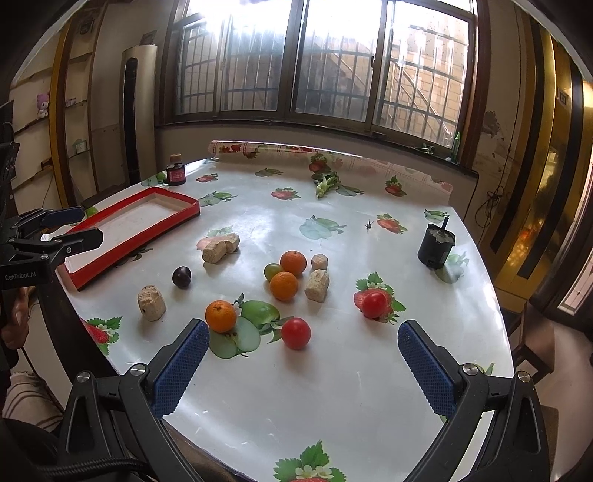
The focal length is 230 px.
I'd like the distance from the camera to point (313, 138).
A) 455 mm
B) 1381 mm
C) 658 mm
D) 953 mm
B) 1381 mm
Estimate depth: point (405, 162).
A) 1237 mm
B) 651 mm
A) 1237 mm
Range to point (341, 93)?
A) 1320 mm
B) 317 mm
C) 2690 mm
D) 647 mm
A) 1320 mm
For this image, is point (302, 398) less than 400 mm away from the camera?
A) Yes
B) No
A) Yes
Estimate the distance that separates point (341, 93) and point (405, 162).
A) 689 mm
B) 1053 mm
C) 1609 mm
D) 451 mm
A) 689 mm
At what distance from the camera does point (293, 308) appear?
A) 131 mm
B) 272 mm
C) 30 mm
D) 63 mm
B) 272 mm
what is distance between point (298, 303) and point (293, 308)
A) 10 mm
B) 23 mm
A) 10 mm
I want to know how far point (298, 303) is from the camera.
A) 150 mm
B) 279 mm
B) 279 mm
